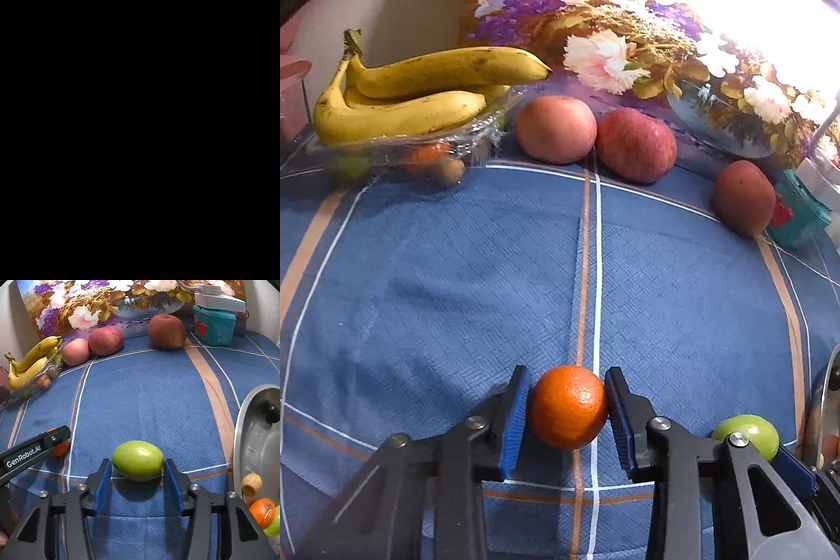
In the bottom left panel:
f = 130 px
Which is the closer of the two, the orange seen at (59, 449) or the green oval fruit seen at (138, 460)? green oval fruit
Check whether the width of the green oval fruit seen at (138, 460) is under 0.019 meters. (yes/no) no
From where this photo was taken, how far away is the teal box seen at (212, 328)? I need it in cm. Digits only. 17.0
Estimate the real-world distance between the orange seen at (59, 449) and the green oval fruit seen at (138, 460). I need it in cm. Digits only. 11.2
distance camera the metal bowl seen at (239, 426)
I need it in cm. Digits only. 10.0
